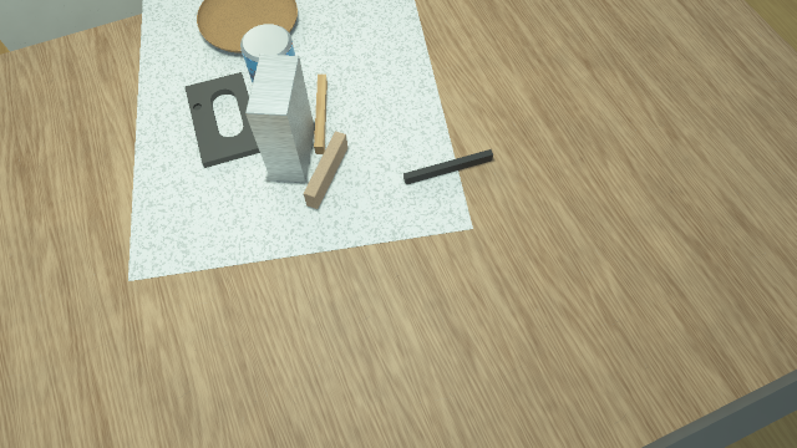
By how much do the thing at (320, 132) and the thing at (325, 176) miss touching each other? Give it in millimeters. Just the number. 11
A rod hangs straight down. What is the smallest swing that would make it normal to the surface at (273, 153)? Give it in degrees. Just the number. 90
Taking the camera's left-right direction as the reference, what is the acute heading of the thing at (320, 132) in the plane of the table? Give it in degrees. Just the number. 88
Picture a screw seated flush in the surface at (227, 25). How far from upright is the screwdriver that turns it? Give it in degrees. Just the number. 0
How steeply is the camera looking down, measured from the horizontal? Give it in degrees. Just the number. 62
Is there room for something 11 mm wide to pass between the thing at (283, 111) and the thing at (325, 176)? Yes.
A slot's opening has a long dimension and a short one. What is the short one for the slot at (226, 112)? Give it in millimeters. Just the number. 36
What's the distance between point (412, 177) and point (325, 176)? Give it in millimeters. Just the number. 115
